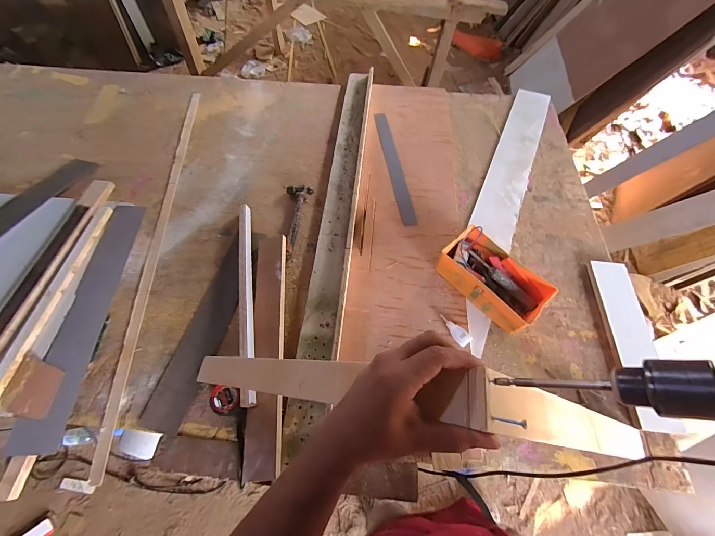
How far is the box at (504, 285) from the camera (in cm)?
71.4
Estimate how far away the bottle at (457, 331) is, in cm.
69.8
